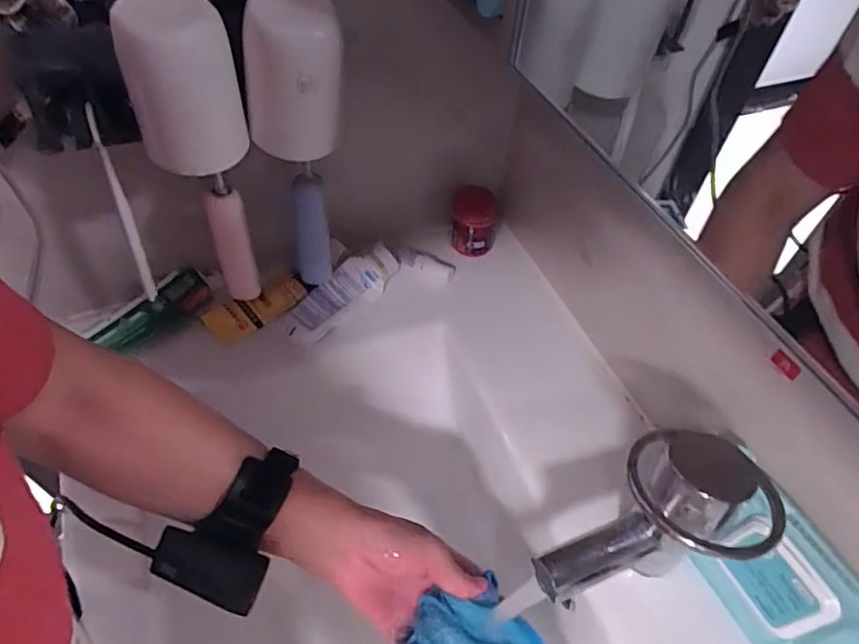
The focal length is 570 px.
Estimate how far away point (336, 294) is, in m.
0.609
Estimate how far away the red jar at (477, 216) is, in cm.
70.3
